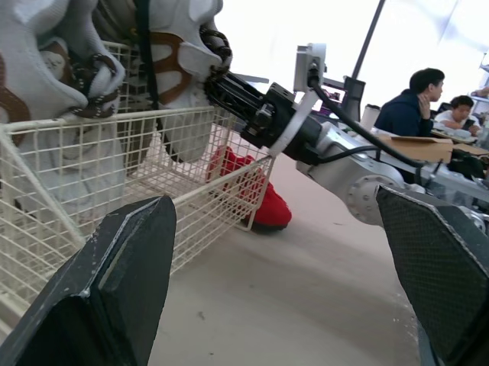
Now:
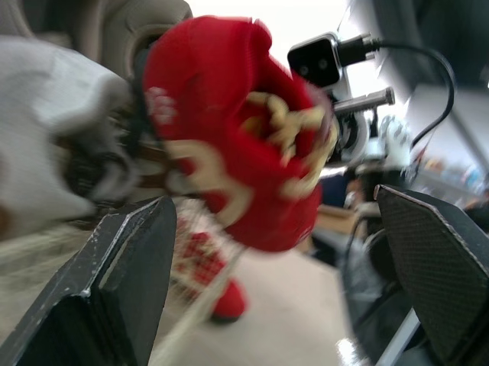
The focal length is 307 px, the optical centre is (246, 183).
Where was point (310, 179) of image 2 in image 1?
moved
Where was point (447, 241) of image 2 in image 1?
on the gripper
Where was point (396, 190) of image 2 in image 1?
on the gripper
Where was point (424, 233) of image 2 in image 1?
on the gripper
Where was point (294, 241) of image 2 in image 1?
moved
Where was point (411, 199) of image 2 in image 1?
on the gripper
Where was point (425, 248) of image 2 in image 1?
on the gripper
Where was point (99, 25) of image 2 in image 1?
out of view
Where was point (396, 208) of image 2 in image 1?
on the gripper
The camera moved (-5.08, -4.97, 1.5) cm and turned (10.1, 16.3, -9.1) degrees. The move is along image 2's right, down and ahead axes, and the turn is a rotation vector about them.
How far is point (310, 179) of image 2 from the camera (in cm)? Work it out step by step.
Match in image 1: it moved, so can't triangulate
Depth ~ 11.9 cm
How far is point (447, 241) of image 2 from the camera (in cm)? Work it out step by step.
Match in image 1: it moves with the camera, so can't triangulate
Depth ~ 6.6 cm
